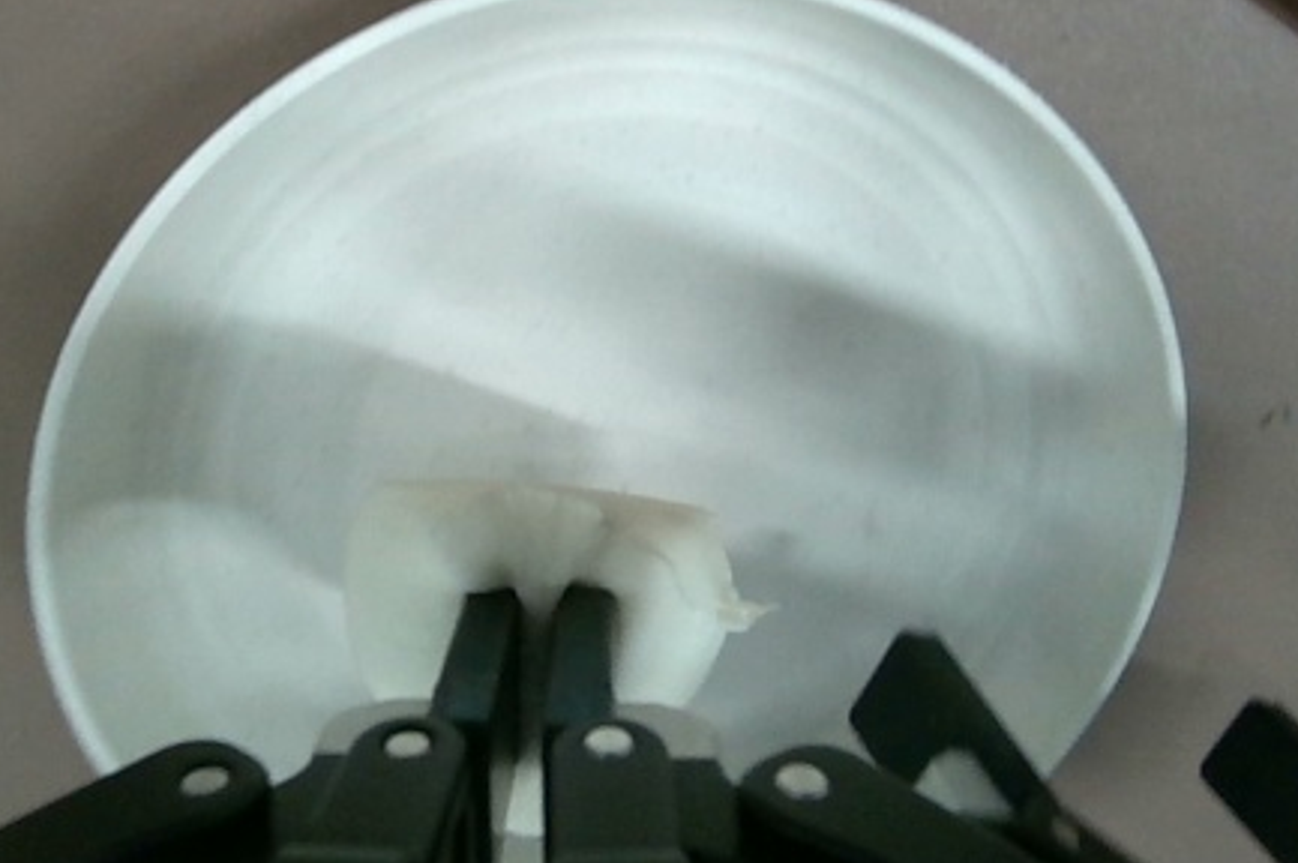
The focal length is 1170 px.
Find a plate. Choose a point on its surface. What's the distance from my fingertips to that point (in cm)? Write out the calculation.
Where the fingertips would meet: at (536, 703), depth: about 16.4 cm
Plate: at (708, 235), depth: about 20.2 cm
Forward = object depth - fingertip depth = 20.2 - 16.4 = 3.8 cm
Right of the fingertips: about 2.8 cm
Down from the fingertips: about -6.7 cm
Straight-line distance = sqrt(forward^2 + right^2 + down^2) = sqrt(3.8^2 + 2.8^2 + (-6.7)^2) = 8.2 cm
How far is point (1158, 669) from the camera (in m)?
0.257
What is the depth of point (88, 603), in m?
0.184
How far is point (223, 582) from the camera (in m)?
0.201
